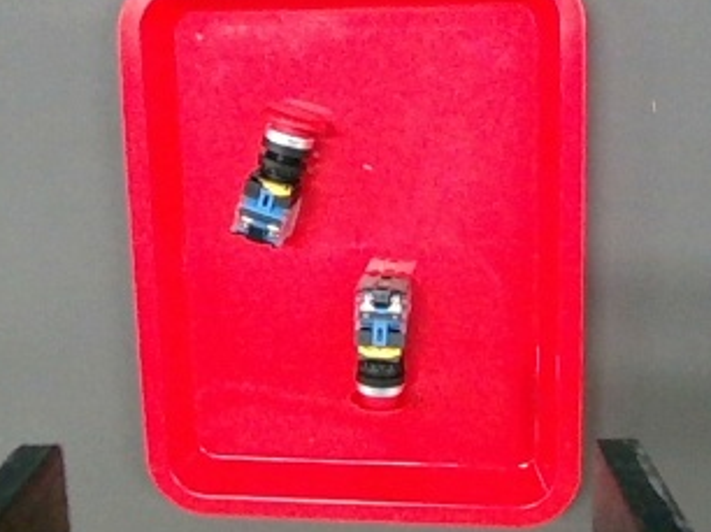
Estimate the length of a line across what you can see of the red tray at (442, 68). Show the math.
Physical size ≈ 26.6 cm
Edges: (133, 241), (582, 241)
Size in the image = 582 - 133 = 449 px
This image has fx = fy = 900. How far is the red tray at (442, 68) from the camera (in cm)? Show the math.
Distance from the camera = focal length · physical size / size in the image = 900 · 26.6 / 449 = 53.3 cm
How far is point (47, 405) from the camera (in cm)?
58.6
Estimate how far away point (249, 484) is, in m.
0.56
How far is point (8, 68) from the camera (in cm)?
55.6
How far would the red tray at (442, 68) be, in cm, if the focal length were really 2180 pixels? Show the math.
Distance from the camera = focal length · physical size / size in the image = 2180 · 26.6 / 449 = 129.1 cm
